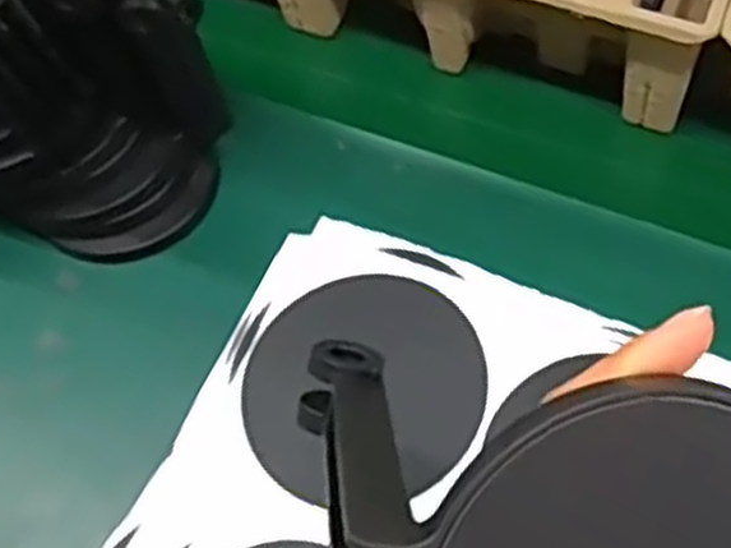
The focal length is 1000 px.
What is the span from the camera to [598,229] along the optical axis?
567mm

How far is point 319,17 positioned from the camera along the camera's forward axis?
642 millimetres

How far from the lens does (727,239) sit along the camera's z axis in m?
0.616

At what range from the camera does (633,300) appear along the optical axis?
1.870 feet

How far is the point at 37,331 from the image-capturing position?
1.885 feet

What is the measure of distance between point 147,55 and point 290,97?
7.05 inches

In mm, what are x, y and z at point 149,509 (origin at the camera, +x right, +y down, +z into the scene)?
(-80, 89, 418)

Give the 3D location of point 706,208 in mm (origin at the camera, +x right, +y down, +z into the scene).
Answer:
(218, -41, 614)

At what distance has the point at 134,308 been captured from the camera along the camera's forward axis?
1.868 feet

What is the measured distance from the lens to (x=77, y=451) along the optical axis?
54.5 centimetres

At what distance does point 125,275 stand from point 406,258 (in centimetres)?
19.1

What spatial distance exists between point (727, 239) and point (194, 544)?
384 millimetres

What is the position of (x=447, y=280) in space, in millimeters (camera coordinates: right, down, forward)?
(37, 2, 440)

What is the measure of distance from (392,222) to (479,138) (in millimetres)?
120

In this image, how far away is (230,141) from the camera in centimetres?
60.8

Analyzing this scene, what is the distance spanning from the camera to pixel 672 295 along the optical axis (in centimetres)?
56.1

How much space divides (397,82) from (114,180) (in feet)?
0.640

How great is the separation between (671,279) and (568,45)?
0.156 metres
